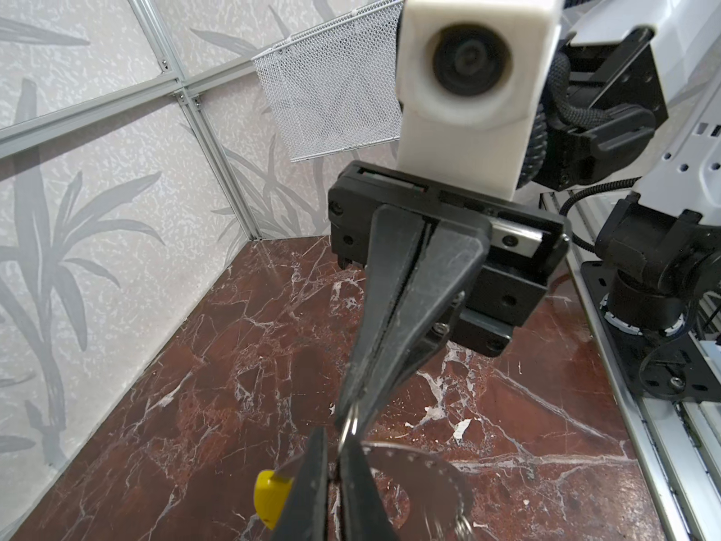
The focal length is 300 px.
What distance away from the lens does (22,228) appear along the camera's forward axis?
41.2 cm

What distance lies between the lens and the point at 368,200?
13.7cm

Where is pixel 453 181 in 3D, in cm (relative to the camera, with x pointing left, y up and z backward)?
(-4.3, 3.9, -14.8)

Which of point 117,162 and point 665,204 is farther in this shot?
point 117,162

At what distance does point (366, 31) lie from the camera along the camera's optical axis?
50.5 cm

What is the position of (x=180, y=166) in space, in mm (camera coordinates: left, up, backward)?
(422, 227, -673)

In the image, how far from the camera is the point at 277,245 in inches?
30.14

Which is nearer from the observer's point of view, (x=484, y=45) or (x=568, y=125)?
(x=484, y=45)

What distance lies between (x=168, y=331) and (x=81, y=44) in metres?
0.513

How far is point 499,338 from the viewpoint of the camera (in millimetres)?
150

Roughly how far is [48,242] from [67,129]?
6.73 inches

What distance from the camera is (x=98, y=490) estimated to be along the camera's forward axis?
1.265 feet

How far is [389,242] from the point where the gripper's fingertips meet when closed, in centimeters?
7.1

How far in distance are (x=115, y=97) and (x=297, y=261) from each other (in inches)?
17.41

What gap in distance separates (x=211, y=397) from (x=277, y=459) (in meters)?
0.165

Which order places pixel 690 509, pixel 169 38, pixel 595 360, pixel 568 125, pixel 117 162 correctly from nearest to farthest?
pixel 568 125 → pixel 690 509 → pixel 595 360 → pixel 117 162 → pixel 169 38

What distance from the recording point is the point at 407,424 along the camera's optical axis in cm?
37.2

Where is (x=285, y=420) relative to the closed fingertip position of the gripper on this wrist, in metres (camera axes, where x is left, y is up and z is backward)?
(0.094, -0.141, -0.313)

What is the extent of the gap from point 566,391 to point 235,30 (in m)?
0.781

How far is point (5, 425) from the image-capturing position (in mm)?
388

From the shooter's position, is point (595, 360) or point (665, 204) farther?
point (595, 360)

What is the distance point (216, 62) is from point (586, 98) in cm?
70.4

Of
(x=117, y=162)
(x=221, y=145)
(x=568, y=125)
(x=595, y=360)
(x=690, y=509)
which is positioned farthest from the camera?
(x=221, y=145)

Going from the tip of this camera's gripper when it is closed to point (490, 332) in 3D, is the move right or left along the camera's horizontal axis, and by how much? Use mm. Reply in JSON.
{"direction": "right", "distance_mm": 71}

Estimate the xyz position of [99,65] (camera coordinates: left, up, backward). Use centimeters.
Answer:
(47.9, 35.2, -51.2)

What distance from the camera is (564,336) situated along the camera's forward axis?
0.414 meters

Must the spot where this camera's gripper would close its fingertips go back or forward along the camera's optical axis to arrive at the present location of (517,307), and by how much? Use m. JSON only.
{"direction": "forward", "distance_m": 0.053}
